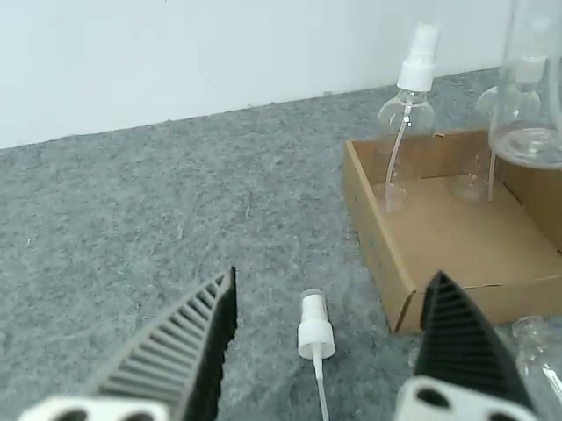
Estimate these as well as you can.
Q1. Can you measure the surface at (355, 119) to the box at pixel (439, 232)?
A1. Somewhere around 0.197 m.

Q2. Find which of the surface at (202, 373) and the surface at (169, 131) lies farther from the camera.
A2. My answer is the surface at (169, 131).

Q3. Depth comparison between the surface at (54, 319) and the surface at (355, 119): which is farther?
A3. The surface at (355, 119), it's more distant.

Q4. What distance is the surface at (356, 172) from the camera at?
A4. Approximately 0.328 m.

Q5. Judging from the image, how far is the surface at (54, 319) from the surface at (356, 172)?
A5. Roughly 0.257 m in a straight line.

